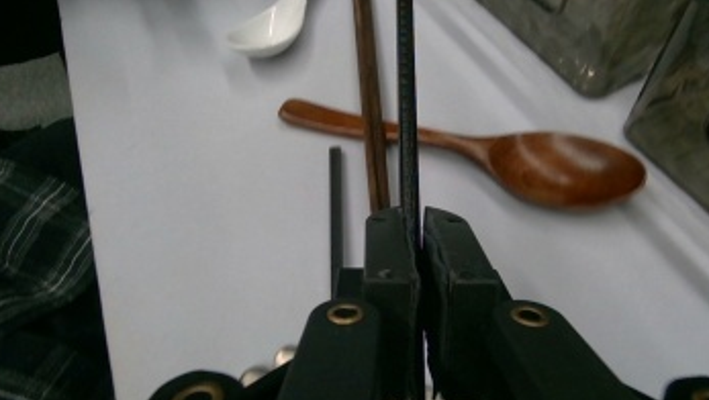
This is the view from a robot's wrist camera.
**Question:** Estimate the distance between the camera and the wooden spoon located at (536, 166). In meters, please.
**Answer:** ~0.196 m.

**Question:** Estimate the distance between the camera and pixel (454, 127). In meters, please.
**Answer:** ~0.231 m.

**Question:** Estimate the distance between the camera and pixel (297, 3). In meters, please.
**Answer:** ~0.293 m.

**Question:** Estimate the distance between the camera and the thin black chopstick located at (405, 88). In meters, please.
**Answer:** ~0.126 m.

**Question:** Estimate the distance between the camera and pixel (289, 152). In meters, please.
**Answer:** ~0.242 m.

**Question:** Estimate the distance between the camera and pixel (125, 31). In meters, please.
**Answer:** ~0.331 m.

